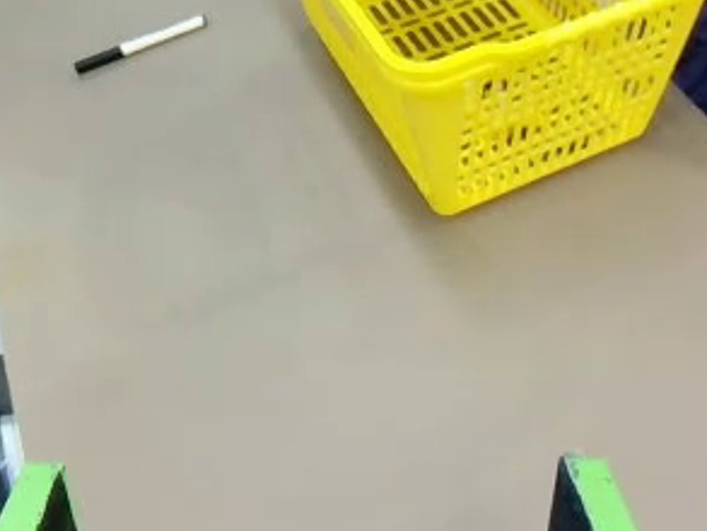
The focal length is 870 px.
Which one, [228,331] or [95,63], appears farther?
[95,63]

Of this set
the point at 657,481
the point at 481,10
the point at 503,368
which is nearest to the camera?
the point at 657,481

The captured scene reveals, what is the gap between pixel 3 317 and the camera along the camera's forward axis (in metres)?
0.656

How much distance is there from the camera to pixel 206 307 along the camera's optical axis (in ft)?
2.106

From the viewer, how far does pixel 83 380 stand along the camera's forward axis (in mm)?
617

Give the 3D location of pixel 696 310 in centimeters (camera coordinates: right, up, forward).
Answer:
(24.5, -3.4, 59.2)

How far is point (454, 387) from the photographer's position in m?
0.582

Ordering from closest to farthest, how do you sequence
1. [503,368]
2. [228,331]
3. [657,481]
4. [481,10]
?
[657,481] < [503,368] < [228,331] < [481,10]

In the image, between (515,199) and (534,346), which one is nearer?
(534,346)

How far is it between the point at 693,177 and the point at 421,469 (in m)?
0.317

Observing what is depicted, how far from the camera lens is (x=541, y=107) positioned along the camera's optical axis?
1.860ft

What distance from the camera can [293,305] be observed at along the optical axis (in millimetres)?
634

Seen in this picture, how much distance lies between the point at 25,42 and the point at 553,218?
571 mm

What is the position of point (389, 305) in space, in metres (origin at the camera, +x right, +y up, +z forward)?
(0.026, -0.029, 0.625)

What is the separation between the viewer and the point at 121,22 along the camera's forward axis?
2.787 ft

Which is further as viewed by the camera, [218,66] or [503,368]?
[218,66]

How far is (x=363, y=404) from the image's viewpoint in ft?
1.916

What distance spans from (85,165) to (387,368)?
33.4cm

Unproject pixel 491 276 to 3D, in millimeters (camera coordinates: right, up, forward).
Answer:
(100, -8, 629)

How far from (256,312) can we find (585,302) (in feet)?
0.775

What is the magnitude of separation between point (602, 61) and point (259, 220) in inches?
11.40

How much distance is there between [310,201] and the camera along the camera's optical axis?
27.00 inches

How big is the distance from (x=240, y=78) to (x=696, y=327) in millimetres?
450
